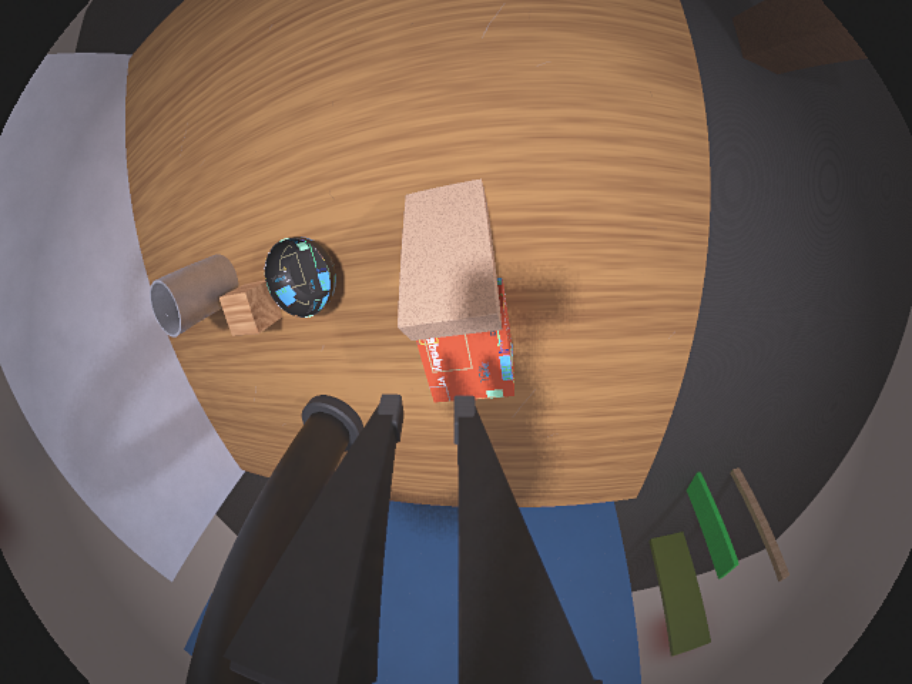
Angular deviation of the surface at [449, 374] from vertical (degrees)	90
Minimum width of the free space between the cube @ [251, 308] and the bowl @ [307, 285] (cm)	2
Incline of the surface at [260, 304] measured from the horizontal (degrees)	90
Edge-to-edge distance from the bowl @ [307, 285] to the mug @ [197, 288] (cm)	8
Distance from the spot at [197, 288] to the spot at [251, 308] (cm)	8
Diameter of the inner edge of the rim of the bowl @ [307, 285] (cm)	8
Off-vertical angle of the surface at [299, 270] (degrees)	90
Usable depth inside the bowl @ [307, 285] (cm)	3
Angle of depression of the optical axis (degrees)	61
